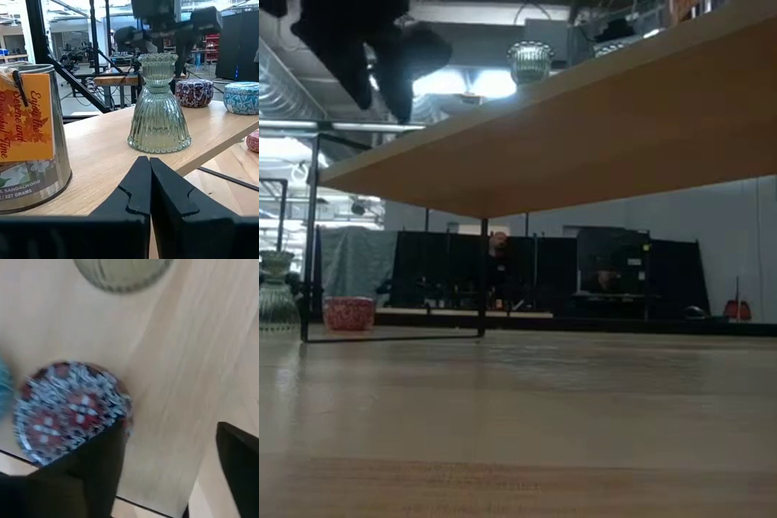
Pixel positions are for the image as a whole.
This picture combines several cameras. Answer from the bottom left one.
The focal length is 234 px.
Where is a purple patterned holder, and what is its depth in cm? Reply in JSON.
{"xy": [71, 411], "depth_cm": 11.7}
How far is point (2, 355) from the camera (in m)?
0.16
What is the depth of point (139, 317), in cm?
15.3
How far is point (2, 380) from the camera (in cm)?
14.5
